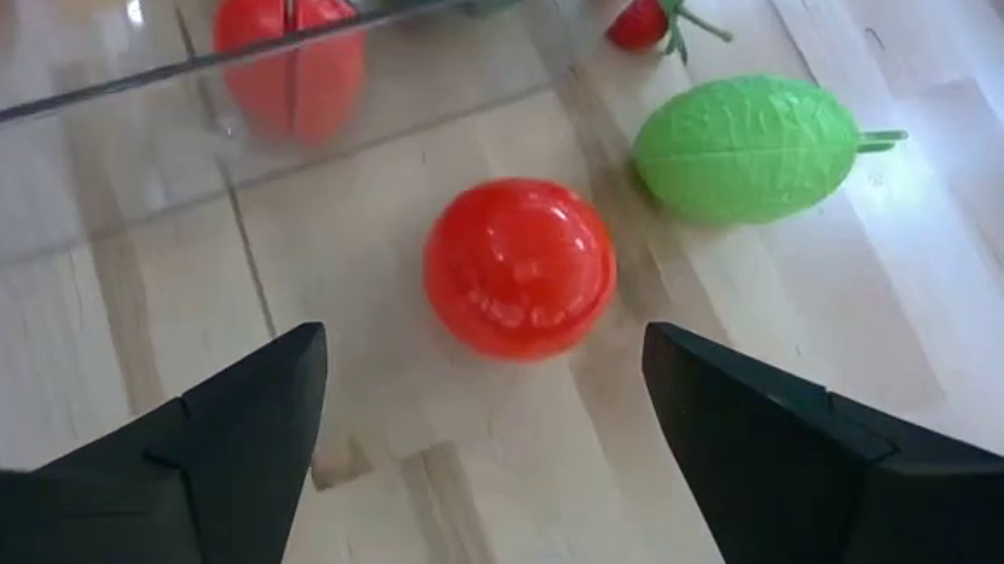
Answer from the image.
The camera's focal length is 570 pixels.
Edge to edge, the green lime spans 1.8 inches.
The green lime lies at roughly 6.5 inches from the camera.
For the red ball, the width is 2.1 inches.
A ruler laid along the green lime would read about 2.5 inches.
